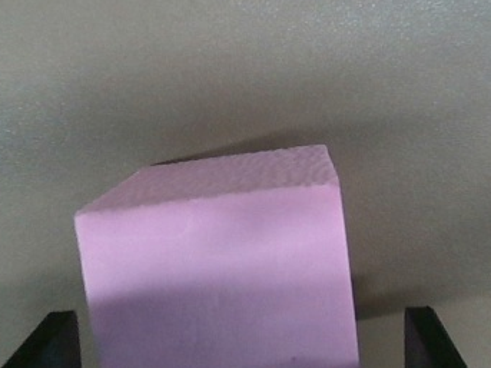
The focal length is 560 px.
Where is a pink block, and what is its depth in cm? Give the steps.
Position in the image: (216, 262)
Edges: (92, 324), (350, 292)
Span in the image = √((350 − 92)² + (324 − 292)²) = 260 px
Physical span ≈ 5.8 cm
Distance = focal length × physical span / span in the image = 560 × 5.8 / 260 = 12.5 cm
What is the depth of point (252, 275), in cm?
12.0
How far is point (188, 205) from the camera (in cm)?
12.1
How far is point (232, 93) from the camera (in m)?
0.176
